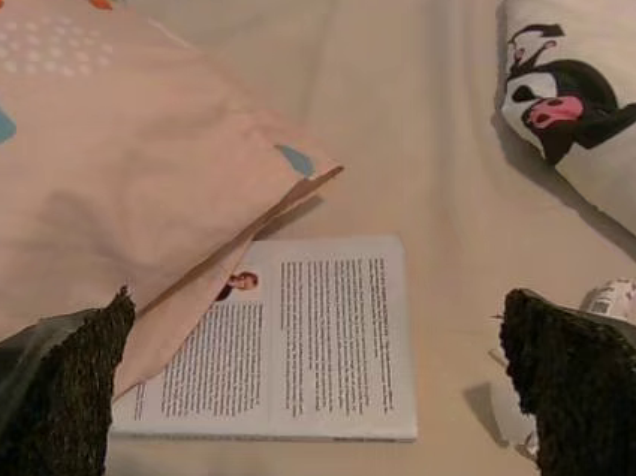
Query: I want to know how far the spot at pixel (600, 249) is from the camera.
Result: 478 mm
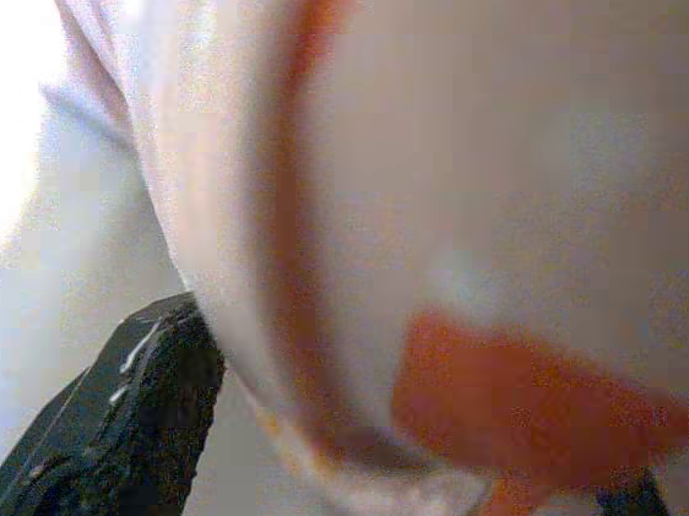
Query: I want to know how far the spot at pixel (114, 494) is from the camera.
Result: 63 mm
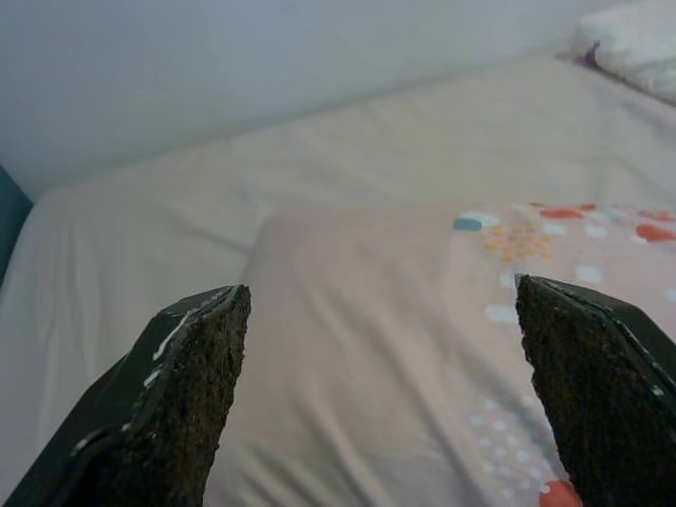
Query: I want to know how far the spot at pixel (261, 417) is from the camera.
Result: 307 mm
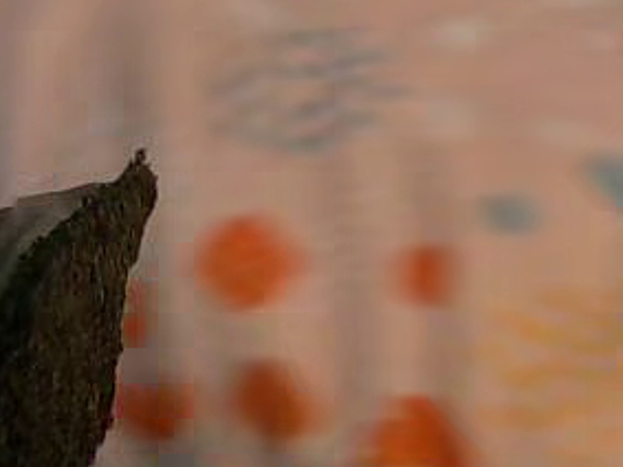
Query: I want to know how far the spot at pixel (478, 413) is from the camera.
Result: 268 mm
